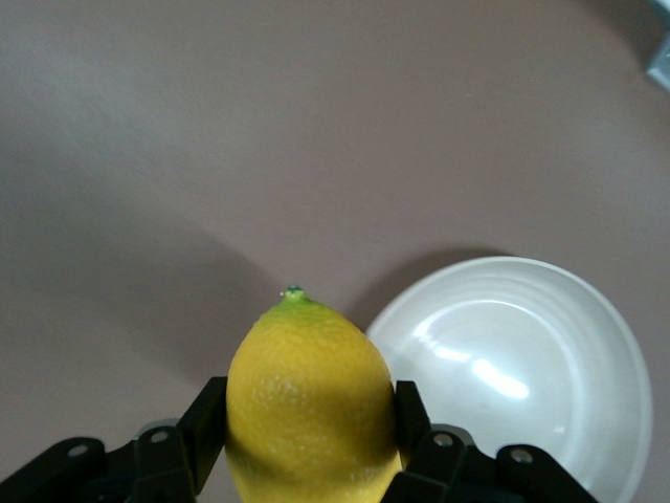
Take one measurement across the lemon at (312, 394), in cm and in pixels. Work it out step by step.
Physical size ≈ 5.6 cm
Edge pixels: (226, 394), (393, 394)
Size in pixels = 393 − 226 = 167 px
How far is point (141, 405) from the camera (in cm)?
23.0
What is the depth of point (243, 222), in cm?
23.8
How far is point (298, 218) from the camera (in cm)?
24.3
